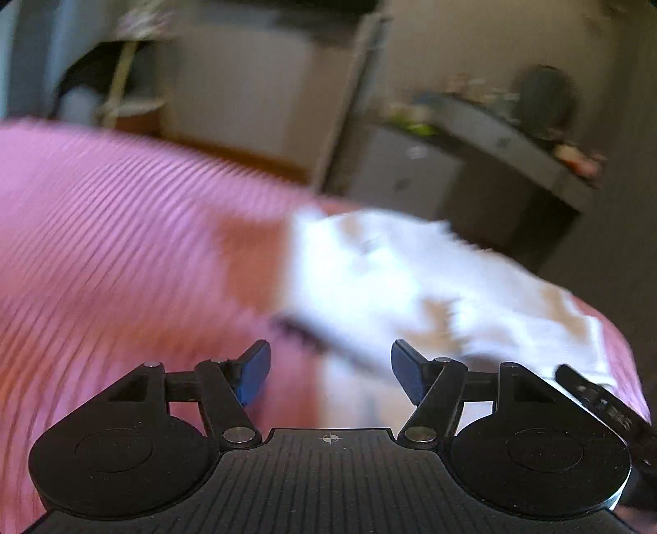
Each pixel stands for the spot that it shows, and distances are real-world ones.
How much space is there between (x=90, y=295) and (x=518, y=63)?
1.839 m

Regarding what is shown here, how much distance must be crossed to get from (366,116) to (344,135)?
0.463ft

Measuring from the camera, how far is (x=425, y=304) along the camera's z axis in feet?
0.841

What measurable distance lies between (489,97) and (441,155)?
1.767ft

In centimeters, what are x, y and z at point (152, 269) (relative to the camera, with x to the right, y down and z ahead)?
(-14.6, 0.0, 22.4)

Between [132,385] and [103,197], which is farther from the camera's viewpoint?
[103,197]

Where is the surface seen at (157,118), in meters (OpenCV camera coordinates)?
(-1.047, -0.932, 1.495)

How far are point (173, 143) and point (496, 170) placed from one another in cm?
197.4

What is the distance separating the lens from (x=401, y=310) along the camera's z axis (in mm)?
239

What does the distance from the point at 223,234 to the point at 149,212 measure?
88mm

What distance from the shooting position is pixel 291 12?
119.4 cm

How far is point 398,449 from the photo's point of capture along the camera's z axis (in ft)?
0.182

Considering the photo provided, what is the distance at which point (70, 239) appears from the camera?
212 mm

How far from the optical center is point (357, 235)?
0.984 ft

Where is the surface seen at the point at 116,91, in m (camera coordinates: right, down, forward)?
(-1.127, -0.950, 1.122)

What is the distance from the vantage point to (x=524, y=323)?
0.943ft

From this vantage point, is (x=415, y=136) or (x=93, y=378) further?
(x=415, y=136)

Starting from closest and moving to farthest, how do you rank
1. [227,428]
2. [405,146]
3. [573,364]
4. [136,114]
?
[227,428], [573,364], [405,146], [136,114]

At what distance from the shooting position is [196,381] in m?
0.083

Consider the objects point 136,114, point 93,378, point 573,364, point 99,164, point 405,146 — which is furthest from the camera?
point 136,114

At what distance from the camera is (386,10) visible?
3.551ft

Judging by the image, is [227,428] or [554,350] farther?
[554,350]

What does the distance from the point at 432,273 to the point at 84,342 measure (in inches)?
12.27
